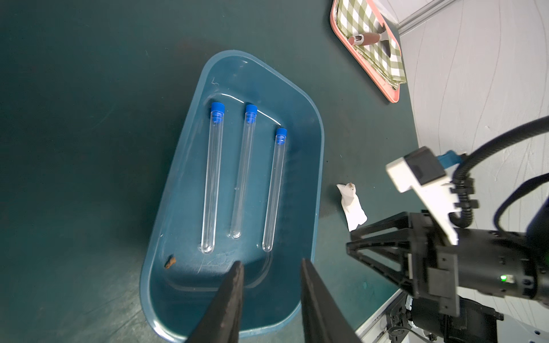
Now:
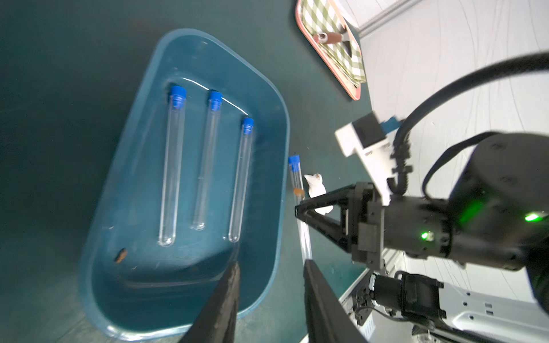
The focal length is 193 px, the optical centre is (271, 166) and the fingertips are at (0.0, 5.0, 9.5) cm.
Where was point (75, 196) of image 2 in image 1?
[134, 206]
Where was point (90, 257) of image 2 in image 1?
[149, 265]
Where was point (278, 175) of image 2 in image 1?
[313, 188]
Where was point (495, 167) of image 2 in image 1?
out of view
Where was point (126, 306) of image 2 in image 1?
[172, 307]
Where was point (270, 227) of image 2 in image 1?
[304, 241]
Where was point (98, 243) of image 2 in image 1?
[156, 255]
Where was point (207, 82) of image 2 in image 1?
[243, 95]
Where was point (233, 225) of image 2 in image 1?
[266, 235]
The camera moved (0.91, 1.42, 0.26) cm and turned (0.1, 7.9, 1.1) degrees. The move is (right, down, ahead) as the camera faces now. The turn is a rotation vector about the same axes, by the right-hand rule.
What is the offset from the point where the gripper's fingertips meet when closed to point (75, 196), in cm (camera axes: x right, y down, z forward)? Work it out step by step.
In image 1: (134, 206)
Lens distortion: small
Without the rotation = (134, 206) rotated by (-0.1, -7.9, -1.1) degrees = (90, 214)
Parallax in y = 214 - 196 = 18 px
Pixels from centre = 214 - 166 = 48 px
Depth = (focal length * move down - pixels from centre * move ahead) / parallax = (193 * 1.42 - 48 * 0.26) / 18 = (274.06 - 12.48) / 18 = 261.58 / 18 = 14.5 cm
Right of the camera = (x - centre x) * depth / focal length = (75 - 271) * 14.5 / 193 = -14.7 cm
Down from the camera = (y - centre y) * depth / focal length = (196 - 166) * 14.5 / 193 = 2.3 cm
Offset = (right, down, depth) - fingertips = (-14.7, 2.3, 14.5) - (0.0, 5.0, 9.5) = (-14.7, -2.7, 5.0) cm
Is that point where the fingertips would close? no
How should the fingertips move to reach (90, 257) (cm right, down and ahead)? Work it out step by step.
In image 1: (149, 265)
Lens distortion: small, but non-square pixels can throw off triangulation
Estimated depth ≈ 11.3 cm
Right of the camera ≈ -10.7 cm
Down from the camera ≈ 5.1 cm
Offset = (right, down, depth) - fingertips = (-10.7, 5.1, 11.3) - (0.0, 5.0, 9.5) = (-10.7, 0.1, 1.8) cm
Is that point where the fingertips would close? no
